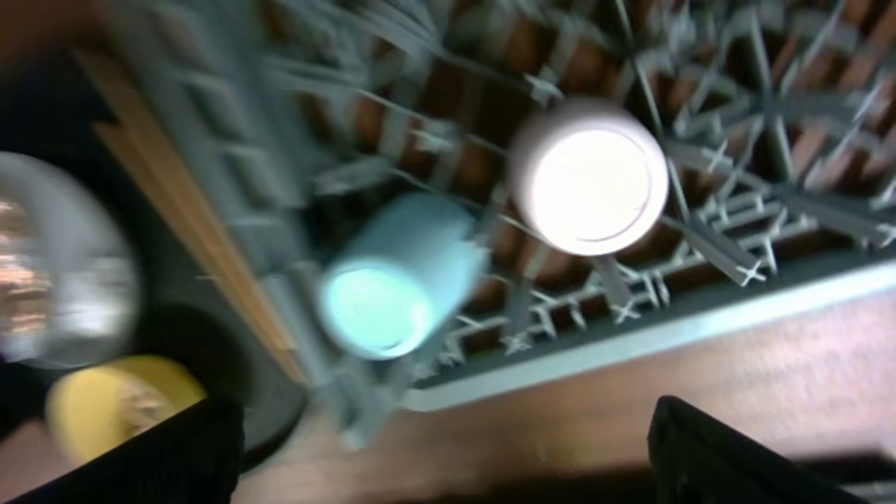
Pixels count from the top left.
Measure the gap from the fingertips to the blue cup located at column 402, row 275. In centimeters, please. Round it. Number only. 12
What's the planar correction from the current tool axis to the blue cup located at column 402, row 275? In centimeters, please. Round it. 2 left, 3 down
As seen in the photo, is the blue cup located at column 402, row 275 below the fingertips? no
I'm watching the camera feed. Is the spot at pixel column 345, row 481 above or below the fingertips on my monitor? below
